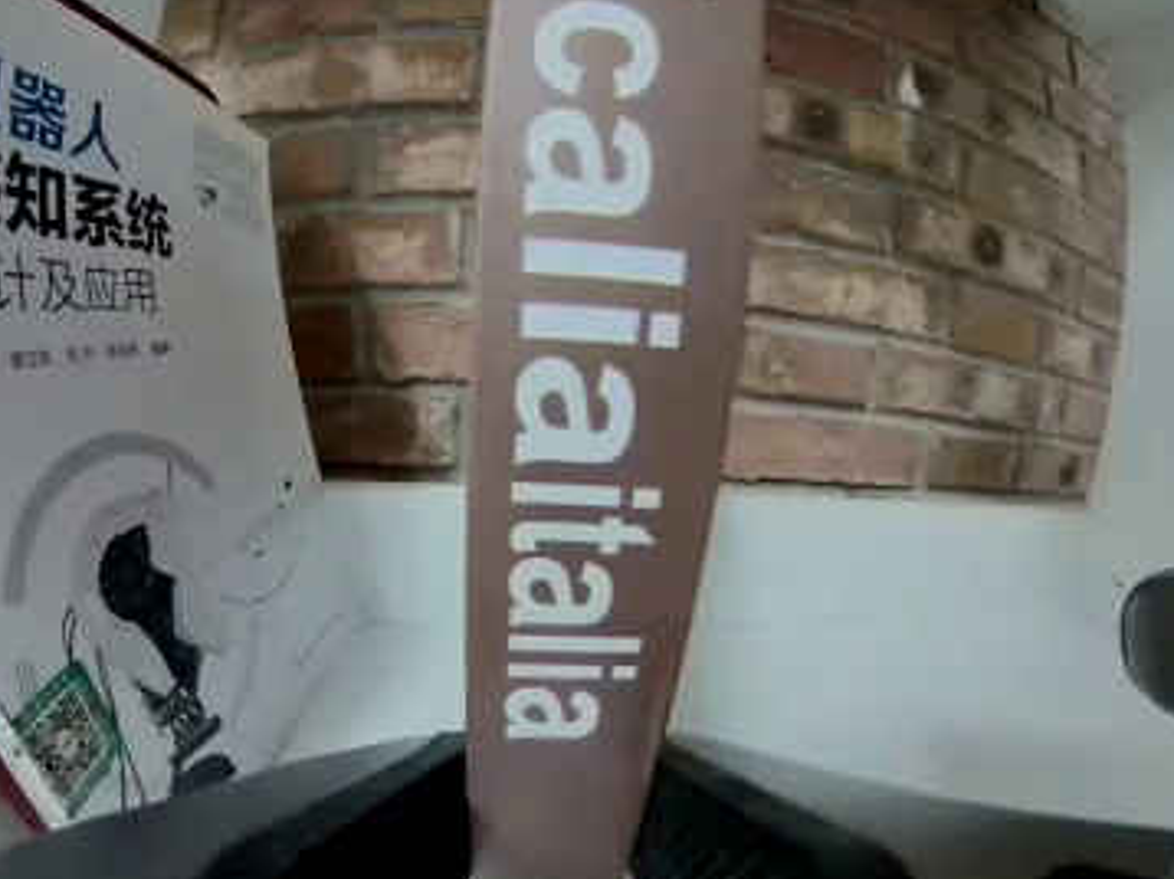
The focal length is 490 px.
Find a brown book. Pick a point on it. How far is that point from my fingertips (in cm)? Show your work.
Where the fingertips would meet: pixel (572, 714), depth ≈ 11.0 cm
Brown book: pixel (585, 401), depth ≈ 5.4 cm
Ahead = object depth - fingertip depth = 5.4 - 11.0 = -5.6 cm
Right of the fingertips ≈ -0.3 cm
Down from the fingertips ≈ -6.3 cm
Distance = sqrt(ahead^2 + right^2 + down^2) = sqrt((-5.6)^2 + (-0.3)^2 + (-6.3)^2) = 8.4 cm
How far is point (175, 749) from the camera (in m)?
0.122
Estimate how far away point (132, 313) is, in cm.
12.5
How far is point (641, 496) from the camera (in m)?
0.057
